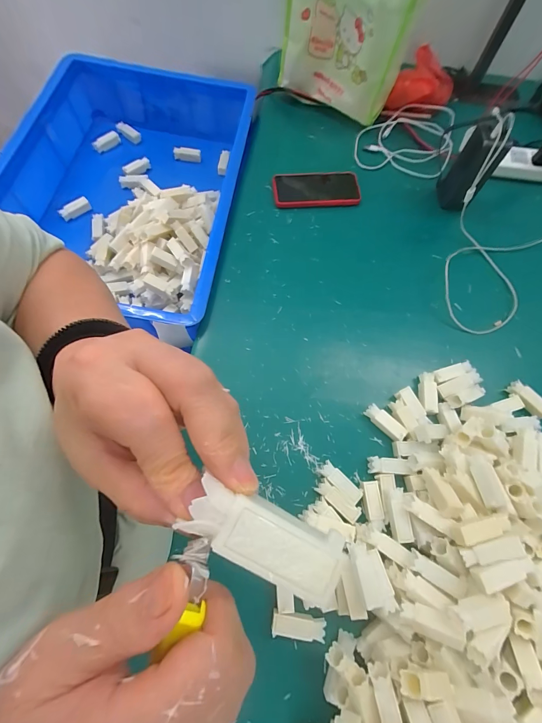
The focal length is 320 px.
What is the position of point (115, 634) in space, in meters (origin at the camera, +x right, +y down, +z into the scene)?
(-0.052, 0.092, 0.106)

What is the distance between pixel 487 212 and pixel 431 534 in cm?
59.5

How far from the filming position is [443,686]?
0.311m

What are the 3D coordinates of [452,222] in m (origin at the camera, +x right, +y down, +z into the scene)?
(0.349, -0.268, 0.608)

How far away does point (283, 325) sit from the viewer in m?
0.522

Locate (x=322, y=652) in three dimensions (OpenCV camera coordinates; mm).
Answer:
(58, 331, 359)

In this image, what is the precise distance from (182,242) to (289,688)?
0.670 meters

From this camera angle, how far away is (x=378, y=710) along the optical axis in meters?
0.307

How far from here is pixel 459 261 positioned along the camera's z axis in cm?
56.9

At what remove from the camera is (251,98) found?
2.390 feet

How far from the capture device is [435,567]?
0.358m

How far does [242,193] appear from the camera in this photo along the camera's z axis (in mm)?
632

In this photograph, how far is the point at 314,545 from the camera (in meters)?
0.115

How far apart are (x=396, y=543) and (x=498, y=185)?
0.694 metres

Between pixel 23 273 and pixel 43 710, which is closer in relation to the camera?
pixel 43 710

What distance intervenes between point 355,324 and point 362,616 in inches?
15.20

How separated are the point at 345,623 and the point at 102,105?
1.131m

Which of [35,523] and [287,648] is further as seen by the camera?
[287,648]

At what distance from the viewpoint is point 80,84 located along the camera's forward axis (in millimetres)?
731

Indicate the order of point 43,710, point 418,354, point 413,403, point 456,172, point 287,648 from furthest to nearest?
point 456,172, point 418,354, point 413,403, point 287,648, point 43,710

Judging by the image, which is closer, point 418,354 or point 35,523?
point 35,523

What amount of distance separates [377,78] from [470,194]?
31.3 cm

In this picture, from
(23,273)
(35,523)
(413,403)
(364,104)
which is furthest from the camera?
(364,104)
